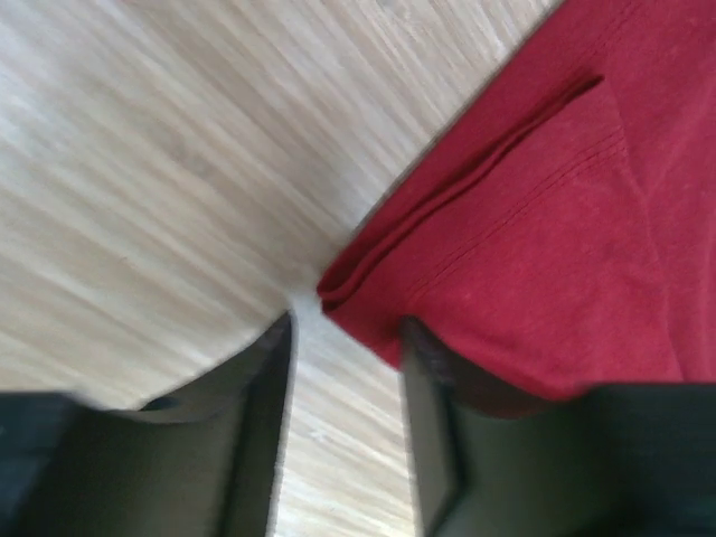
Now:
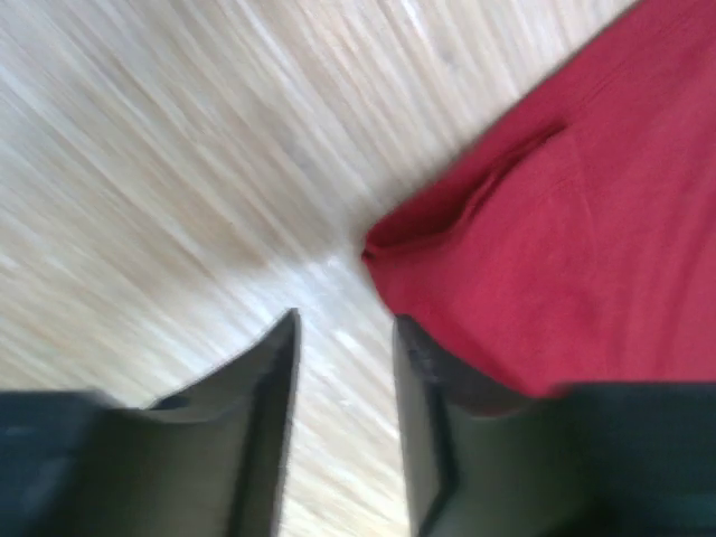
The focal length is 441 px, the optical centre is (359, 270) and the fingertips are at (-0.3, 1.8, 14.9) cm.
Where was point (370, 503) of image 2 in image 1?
[365, 527]
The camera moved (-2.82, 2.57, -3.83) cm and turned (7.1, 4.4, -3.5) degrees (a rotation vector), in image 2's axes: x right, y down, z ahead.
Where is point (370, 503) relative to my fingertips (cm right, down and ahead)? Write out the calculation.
In image 1: (365, 527)
Lens distortion: small
Without the rotation = (365, 527) rotated by (-7.1, -4.4, 3.5) degrees = (311, 606)
Disparity in y = 606 - 503 = 103 px
Pixels from centre = 606 - 270 = 336 px
Depth = (focal length · move down - pixels from centre · move ahead) / disparity = (441 · 2.57 - 336 · (-3.83)) / 103 = (1133.37 - (-1286.88)) / 103 = 2420.25 / 103 = 23.5 cm
Right of the camera = (x - centre x) · depth / focal length = (370 - 359) · 23.5 / 441 = 0.6 cm
Down from the camera = (y - centre y) · depth / focal length = (503 - 270) · 23.5 / 441 = 12.4 cm
Offset = (right, down, depth) - fingertips = (0.6, 12.4, 23.5) - (-0.3, 1.8, 14.9) = (0.9, 10.6, 8.6) cm
If I closed now, would that point be between the fingertips? no
